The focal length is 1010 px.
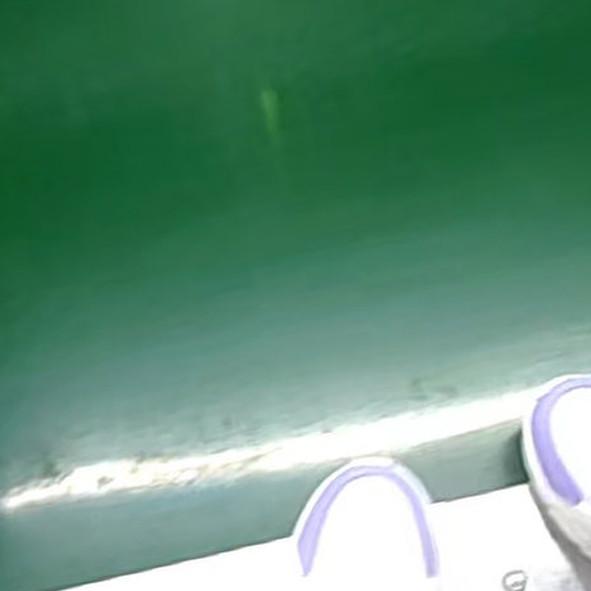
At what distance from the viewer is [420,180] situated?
0.743m

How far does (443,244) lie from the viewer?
73.0 centimetres

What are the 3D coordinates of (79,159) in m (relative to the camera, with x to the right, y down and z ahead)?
(-0.157, -0.098, 0.746)

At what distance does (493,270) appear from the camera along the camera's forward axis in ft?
2.379

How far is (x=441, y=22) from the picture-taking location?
76.6 centimetres

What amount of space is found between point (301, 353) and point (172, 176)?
0.530 ft

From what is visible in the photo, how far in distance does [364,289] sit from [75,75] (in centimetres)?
26.9

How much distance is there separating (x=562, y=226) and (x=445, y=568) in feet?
0.897

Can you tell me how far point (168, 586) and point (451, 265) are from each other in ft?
0.977

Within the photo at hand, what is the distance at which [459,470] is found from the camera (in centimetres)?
67.2

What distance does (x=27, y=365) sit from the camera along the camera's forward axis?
2.255ft

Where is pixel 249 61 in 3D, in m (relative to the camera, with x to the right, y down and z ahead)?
(-0.033, -0.171, 0.751)

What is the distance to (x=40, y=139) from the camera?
753mm

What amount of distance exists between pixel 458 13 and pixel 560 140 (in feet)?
0.408

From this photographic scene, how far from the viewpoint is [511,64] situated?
2.493ft

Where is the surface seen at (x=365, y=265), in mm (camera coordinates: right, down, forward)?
(51, -21, 721)

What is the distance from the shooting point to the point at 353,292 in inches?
28.13

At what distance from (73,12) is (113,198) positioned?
15.1cm
